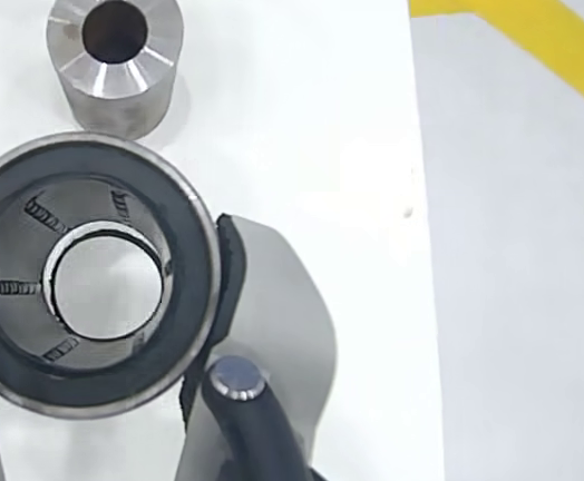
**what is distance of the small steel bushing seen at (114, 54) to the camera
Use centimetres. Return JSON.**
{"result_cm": 14.3}

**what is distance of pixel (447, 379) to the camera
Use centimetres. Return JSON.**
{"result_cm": 85.5}

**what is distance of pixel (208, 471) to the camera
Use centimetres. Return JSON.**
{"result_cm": 8.4}

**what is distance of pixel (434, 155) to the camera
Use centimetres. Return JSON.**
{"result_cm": 88.4}

